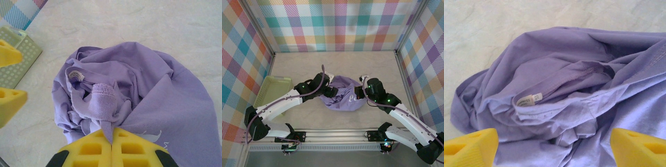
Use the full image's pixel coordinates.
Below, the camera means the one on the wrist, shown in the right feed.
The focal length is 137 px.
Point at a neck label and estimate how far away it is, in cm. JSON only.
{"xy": [529, 100], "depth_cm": 19.0}
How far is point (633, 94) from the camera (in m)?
0.16
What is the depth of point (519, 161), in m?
0.19
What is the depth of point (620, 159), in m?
0.08
